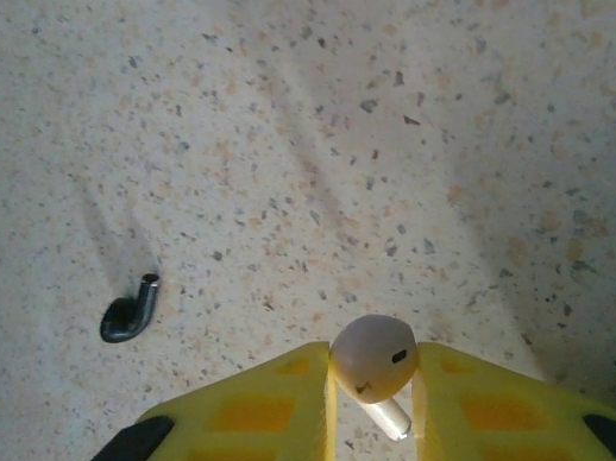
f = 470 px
<question>Which direction, right or left, gets the pale earbud at <372, 354> over to the dark earbud at <126, 315>? Answer in JSON.</question>
<answer>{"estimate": "left"}</answer>
<question>The dark earbud at <126, 315> stays put; to reach it, must the pale earbud at <372, 354> move farther from the camera or closer to it? Answer in JSON.</question>
<answer>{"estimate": "farther"}</answer>
<question>Is the pale earbud at <372, 354> too wide to go between the gripper's fingers at their full opening of 1.2 in? Answer in JSON.</question>
<answer>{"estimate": false}</answer>
